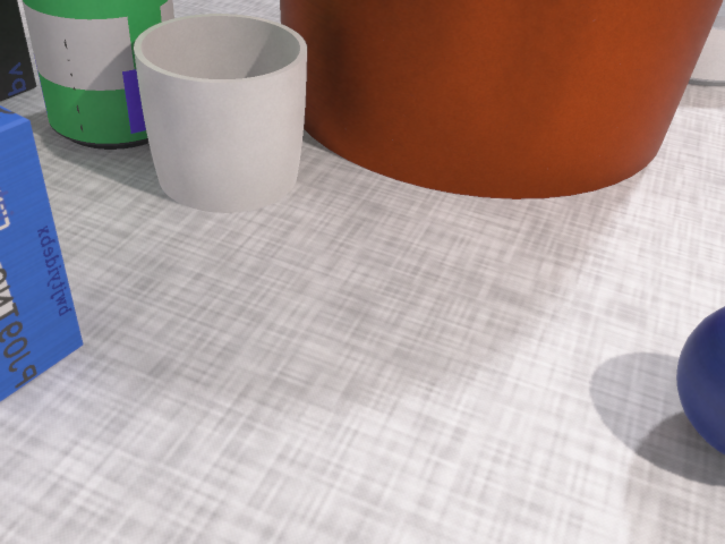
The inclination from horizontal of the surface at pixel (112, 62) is 90 degrees.
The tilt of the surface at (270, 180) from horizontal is 84 degrees.
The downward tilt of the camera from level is 39 degrees.
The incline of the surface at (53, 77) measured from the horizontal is 90 degrees.
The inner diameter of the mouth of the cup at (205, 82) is 5.3 centimeters.
